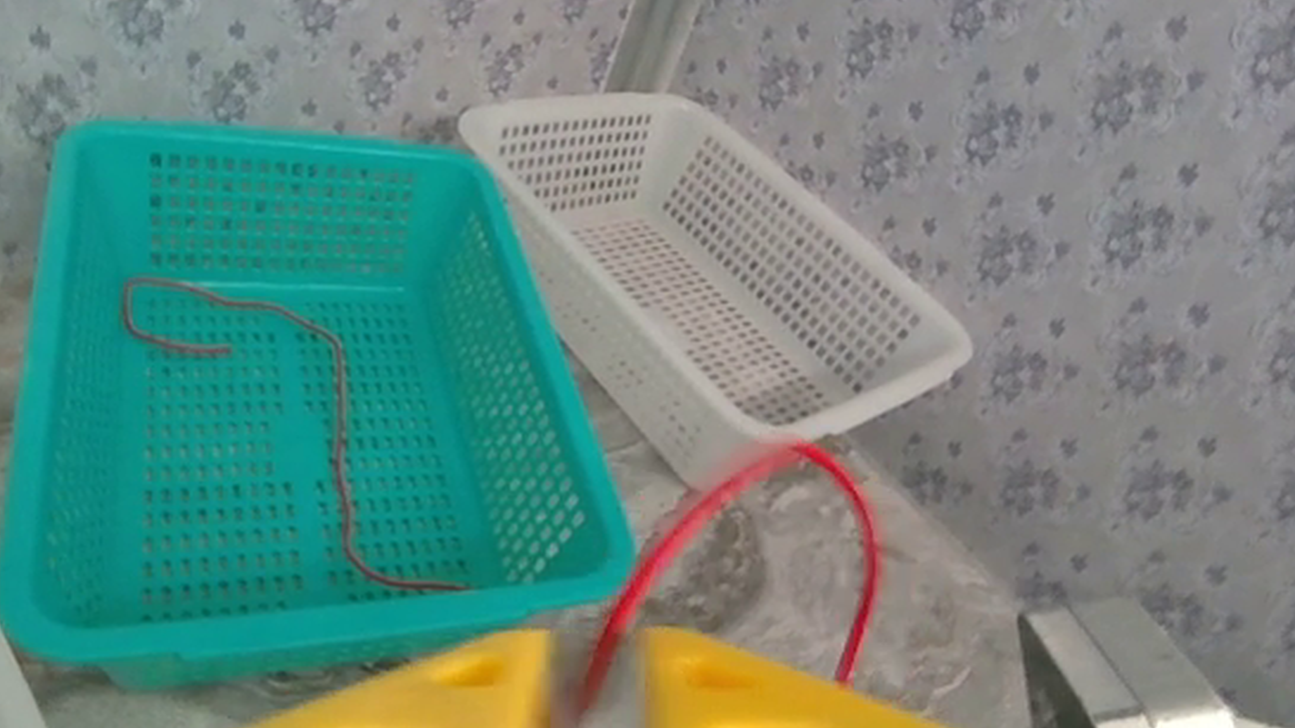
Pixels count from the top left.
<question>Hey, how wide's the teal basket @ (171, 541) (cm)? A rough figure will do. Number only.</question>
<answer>26</answer>
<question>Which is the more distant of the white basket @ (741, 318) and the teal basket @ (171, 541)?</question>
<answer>white basket</answer>
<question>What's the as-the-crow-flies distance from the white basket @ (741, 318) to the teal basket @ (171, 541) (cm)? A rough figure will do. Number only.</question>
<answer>47</answer>
